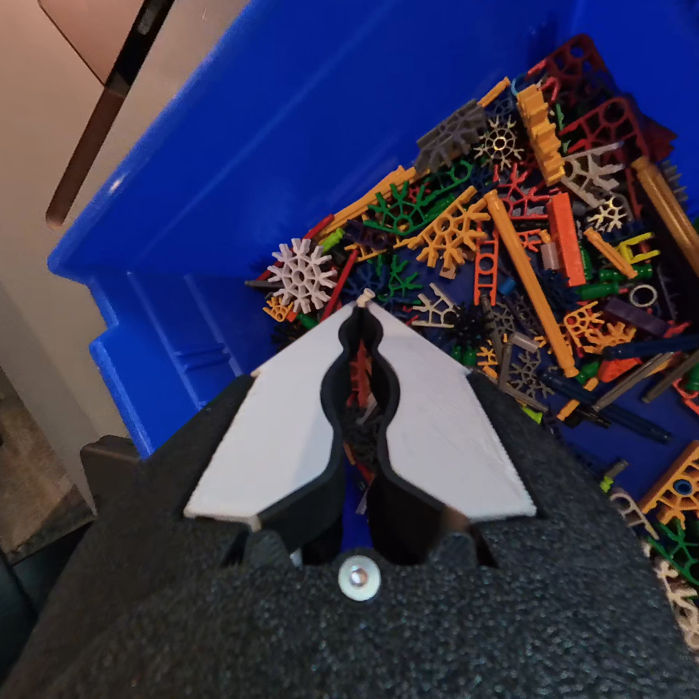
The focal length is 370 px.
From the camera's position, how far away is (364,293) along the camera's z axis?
179mm

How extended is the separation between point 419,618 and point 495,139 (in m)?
0.169

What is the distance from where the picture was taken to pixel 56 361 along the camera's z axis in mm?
320

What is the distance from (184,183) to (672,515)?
0.230 meters

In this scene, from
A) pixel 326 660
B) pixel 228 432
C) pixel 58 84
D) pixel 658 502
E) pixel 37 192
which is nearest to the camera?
pixel 326 660

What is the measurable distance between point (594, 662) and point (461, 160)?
6.67 inches

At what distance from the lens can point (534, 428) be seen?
0.256ft

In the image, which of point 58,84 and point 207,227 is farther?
point 58,84

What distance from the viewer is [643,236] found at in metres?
0.132

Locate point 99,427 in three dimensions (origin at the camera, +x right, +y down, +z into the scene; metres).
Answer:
(-0.203, 0.064, 0.309)

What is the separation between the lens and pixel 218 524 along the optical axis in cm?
6.4

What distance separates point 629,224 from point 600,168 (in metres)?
0.024

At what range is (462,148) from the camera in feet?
0.473

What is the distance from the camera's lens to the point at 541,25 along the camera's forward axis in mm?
129

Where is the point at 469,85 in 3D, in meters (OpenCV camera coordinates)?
(0.049, -0.106, 0.143)

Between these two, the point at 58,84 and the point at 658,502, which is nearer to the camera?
the point at 658,502

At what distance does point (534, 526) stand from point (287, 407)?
55mm

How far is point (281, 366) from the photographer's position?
0.100 meters

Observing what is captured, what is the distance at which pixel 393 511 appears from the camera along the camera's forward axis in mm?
73

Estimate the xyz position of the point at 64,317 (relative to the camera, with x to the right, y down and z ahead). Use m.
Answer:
(-0.230, -0.025, 0.308)

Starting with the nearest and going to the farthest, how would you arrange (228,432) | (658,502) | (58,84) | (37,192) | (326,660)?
(326,660)
(228,432)
(658,502)
(58,84)
(37,192)

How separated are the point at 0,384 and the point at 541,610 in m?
2.459

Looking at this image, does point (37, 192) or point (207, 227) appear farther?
point (37, 192)
